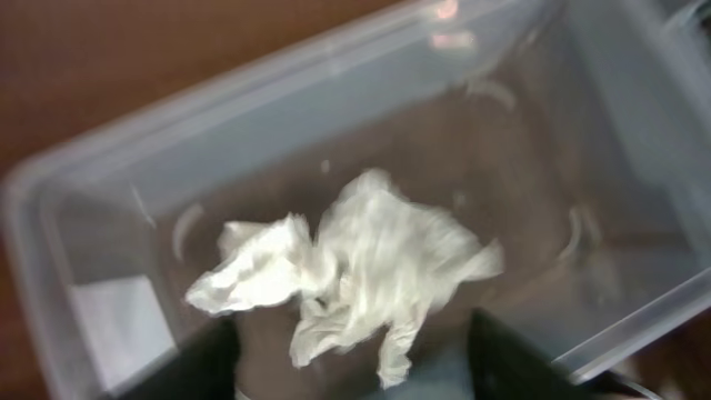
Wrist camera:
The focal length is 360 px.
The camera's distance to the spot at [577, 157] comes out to 0.278 metres.
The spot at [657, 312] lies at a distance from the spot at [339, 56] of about 0.196 metres.
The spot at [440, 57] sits 0.238 metres from the camera.
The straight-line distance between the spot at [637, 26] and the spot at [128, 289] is 0.315 metres.
